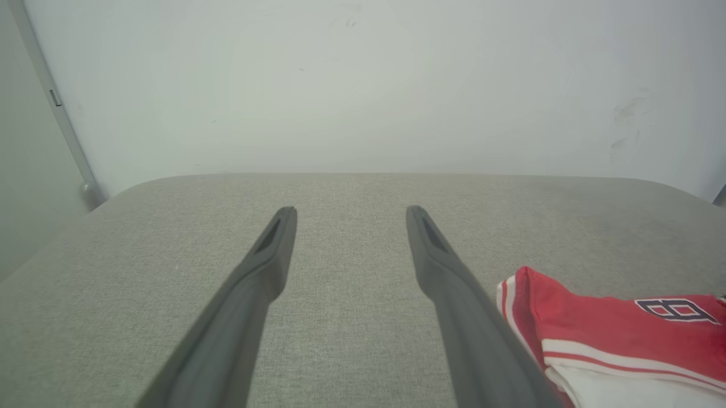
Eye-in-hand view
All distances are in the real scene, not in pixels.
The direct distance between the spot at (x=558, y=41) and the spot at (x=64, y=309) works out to 0.93 m.
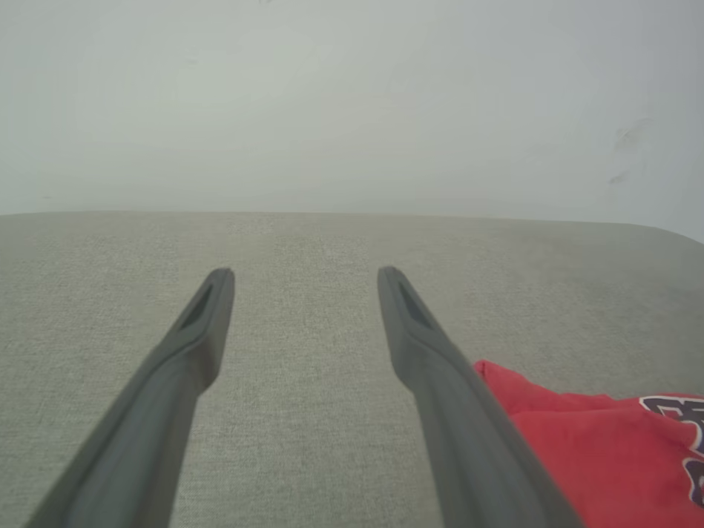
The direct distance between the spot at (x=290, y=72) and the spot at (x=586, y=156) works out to 0.61 m.
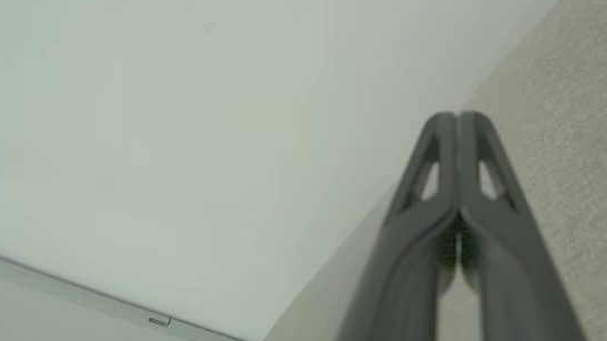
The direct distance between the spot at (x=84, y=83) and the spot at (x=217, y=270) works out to 0.39 m.
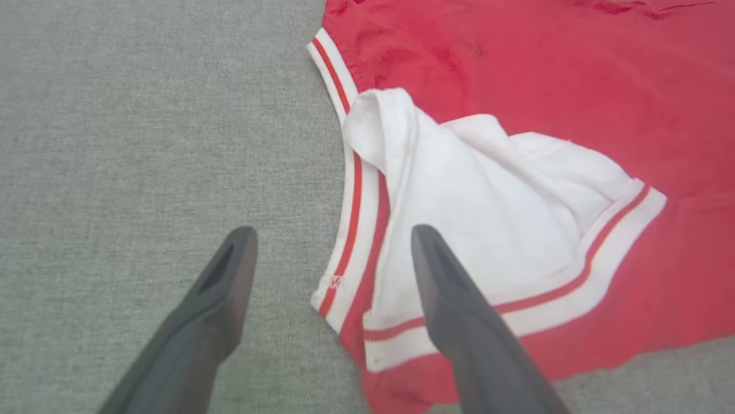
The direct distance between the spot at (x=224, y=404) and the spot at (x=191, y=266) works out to 0.05 m.
